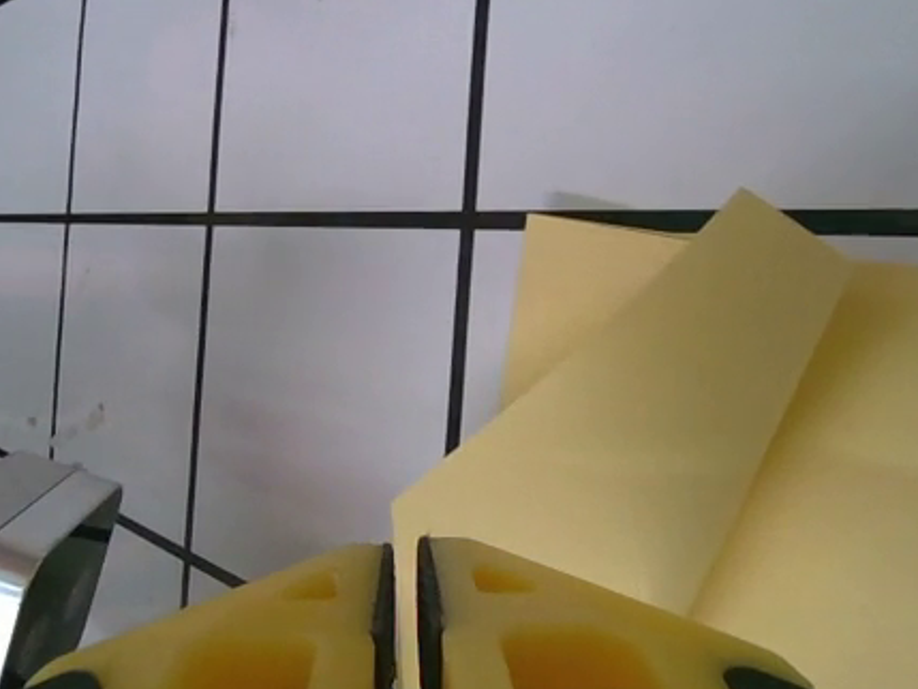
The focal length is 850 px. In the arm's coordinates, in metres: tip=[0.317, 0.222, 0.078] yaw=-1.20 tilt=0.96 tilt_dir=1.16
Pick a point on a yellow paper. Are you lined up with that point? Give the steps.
Yellow paper: at (615, 471)
Where the gripper would land if it went straight down: (669, 523)
Offset right in the picture ≈ -0.009 m
Offset up in the picture ≈ 0.008 m
Picture right, in the arm's axes = (cos(yaw), sin(yaw)) = (cos(-1.20), sin(-1.20)) = (0.362, -0.932)
Picture up, in the arm's axes = (-sin(yaw), cos(yaw)) = (0.932, 0.362)
Move = offset right × picture right + offset up × picture up = -0.009 × (0.362, -0.932) + 0.008 × (0.932, 0.362) = (0.004, 0.011) m
Target = tip + move = (0.317, 0.222) + (0.004, 0.011) = (0.321, 0.233) m
Distance to move = √(0.004² + 0.011²) = 0.012 m
Lined up (within 0.02 m)? 0.012 < 0.02, so yes
